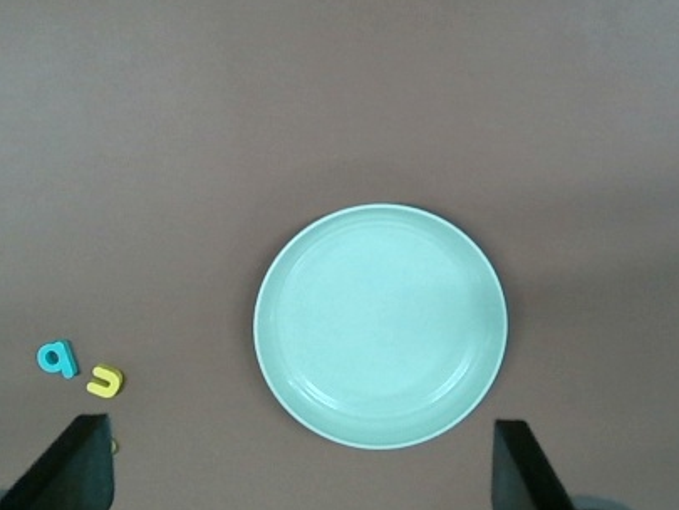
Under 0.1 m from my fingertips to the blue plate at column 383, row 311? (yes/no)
No.
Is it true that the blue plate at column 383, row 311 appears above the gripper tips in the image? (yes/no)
Yes.
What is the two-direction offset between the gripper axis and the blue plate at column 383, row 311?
Right: 0.040 m and down: 0.075 m.
